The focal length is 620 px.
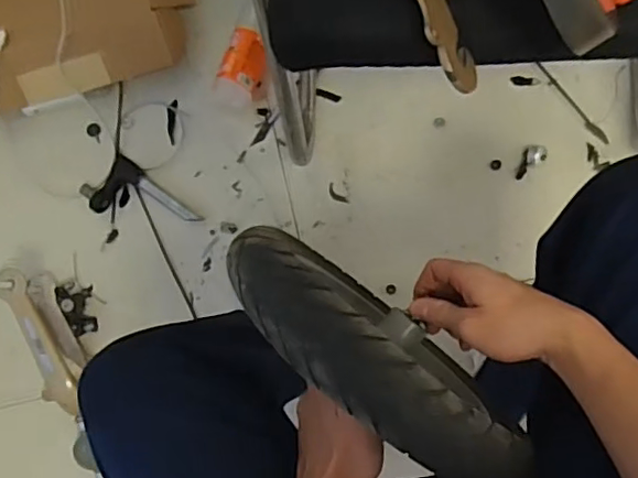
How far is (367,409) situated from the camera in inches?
14.19

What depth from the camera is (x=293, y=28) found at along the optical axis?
2.031ft

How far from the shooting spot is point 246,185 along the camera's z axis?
1056mm

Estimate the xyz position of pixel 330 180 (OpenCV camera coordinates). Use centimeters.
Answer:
(1.9, -8.6, 103.5)

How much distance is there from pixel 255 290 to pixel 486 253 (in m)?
0.653

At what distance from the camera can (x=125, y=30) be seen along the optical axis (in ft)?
3.353

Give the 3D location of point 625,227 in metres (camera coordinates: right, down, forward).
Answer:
(0.222, -0.005, 0.451)

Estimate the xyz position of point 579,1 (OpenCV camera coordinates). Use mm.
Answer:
(185, -162, 470)

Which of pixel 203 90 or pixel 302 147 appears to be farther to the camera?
pixel 203 90

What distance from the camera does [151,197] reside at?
41.40 inches

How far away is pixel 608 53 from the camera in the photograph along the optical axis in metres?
0.580

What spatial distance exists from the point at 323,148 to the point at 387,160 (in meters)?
0.106

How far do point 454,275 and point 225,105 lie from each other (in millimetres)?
700

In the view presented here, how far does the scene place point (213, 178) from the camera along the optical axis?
106.1 cm

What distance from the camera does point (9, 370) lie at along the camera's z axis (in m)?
1.018

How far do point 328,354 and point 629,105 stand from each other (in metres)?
0.835

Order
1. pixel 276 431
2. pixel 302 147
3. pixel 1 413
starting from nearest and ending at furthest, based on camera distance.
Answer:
pixel 276 431, pixel 302 147, pixel 1 413

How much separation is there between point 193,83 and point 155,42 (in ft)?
0.276

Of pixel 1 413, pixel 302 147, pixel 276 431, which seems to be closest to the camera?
pixel 276 431

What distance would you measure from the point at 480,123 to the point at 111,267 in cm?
64.5

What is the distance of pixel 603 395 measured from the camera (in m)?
0.380
